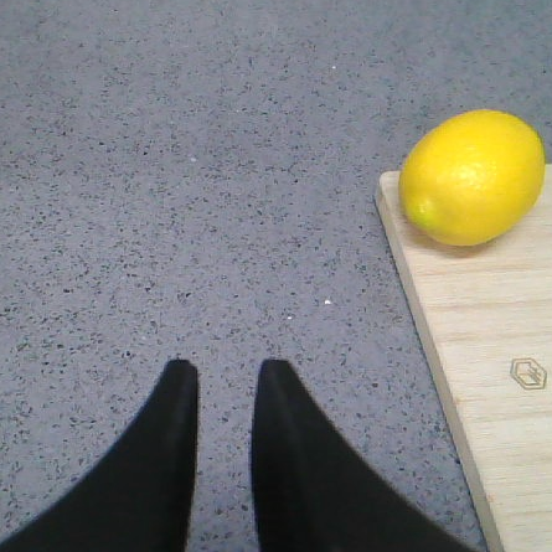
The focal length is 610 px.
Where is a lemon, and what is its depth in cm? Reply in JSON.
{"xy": [471, 176], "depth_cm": 30.1}
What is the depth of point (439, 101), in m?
0.452
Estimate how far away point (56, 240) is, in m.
0.363
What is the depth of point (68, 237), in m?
0.365
